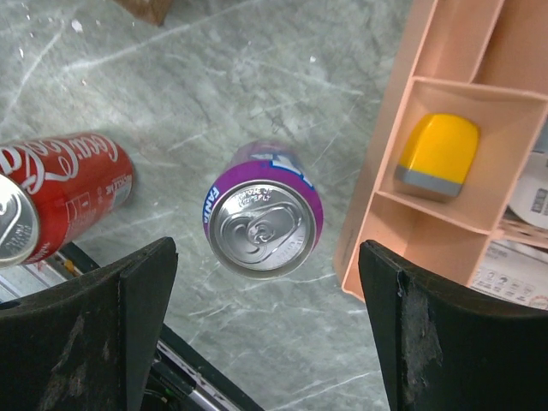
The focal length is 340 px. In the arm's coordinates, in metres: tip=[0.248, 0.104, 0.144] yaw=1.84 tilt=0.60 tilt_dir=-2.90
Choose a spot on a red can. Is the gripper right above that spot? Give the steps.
Red can: pixel (62, 183)
Spot straight below the gripper: (273, 226)
Offset right in the picture ≈ -0.112 m
Offset up in the picture ≈ 0.018 m
Picture right, in the arm's axes = (cos(yaw), sin(yaw)) = (cos(1.84), sin(1.84)) = (-0.266, 0.964)
Picture up, in the arm's axes = (-sin(yaw), cos(yaw)) = (-0.964, -0.266)
Move = offset right × picture right + offset up × picture up = -0.112 × (-0.266, 0.964) + 0.018 × (-0.964, -0.266) = (0.012, -0.113) m
Goal = tip + move = (0.248, 0.104) + (0.012, -0.113) = (0.260, -0.009) m
Length of the move = √(0.012² + (-0.113)²) = 0.114 m
Lined up (within 0.02 m)? 0.114 ≥ 0.02, so no
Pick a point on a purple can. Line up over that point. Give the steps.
Purple can: pixel (263, 211)
Spot straight below the gripper: (273, 226)
Offset right in the picture ≈ -0.005 m
Offset up in the picture ≈ 0.008 m
Picture right, in the arm's axes = (cos(yaw), sin(yaw)) = (cos(1.84), sin(1.84)) = (-0.266, 0.964)
Picture up, in the arm's axes = (-sin(yaw), cos(yaw)) = (-0.964, -0.266)
Move = offset right × picture right + offset up × picture up = -0.005 × (-0.266, 0.964) + 0.008 × (-0.964, -0.266) = (-0.006, -0.007) m
Goal = tip + move = (0.248, 0.104) + (-0.006, -0.007) = (0.242, 0.097) m
Length of the move = √((-0.006)² + (-0.007)²) = 0.009 m
Lined up before moving (within 0.02 m)? 0.009 < 0.02, so yes
